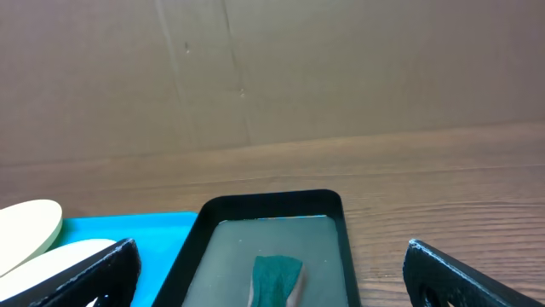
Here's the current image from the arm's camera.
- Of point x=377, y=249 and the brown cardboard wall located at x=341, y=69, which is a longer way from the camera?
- The brown cardboard wall located at x=341, y=69
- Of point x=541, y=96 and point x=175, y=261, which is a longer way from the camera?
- Point x=541, y=96
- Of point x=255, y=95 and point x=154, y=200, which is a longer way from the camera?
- Point x=255, y=95
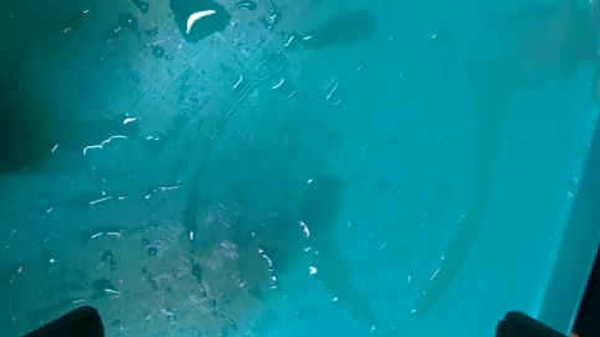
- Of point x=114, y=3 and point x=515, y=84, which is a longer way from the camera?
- Point x=515, y=84
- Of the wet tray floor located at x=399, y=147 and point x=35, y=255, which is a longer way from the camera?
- The wet tray floor located at x=399, y=147
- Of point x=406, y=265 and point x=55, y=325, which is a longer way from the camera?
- Point x=406, y=265
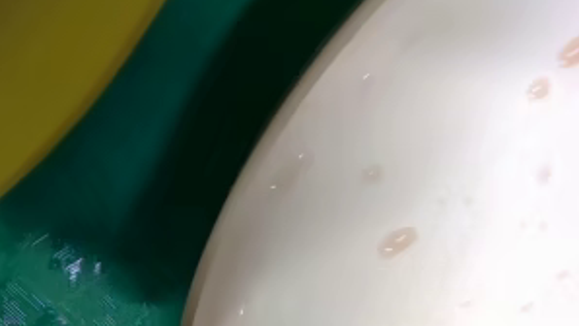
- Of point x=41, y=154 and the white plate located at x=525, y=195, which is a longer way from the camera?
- The white plate located at x=525, y=195
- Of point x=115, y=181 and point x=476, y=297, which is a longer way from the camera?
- Point x=476, y=297
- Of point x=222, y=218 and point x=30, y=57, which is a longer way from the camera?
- Point x=222, y=218
